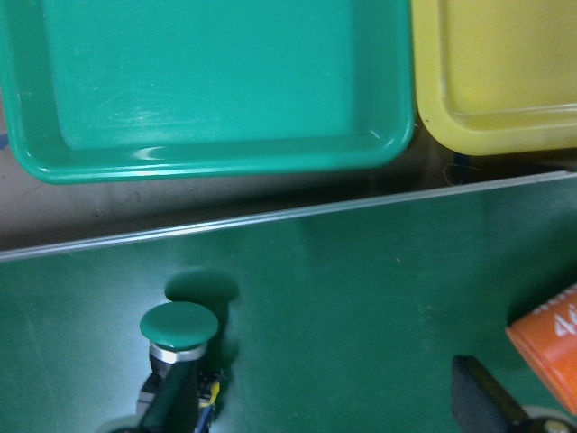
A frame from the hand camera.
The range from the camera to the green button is 20.7 centimeters.
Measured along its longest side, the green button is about 3.8 centimeters.
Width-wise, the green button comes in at 2.3 centimeters.
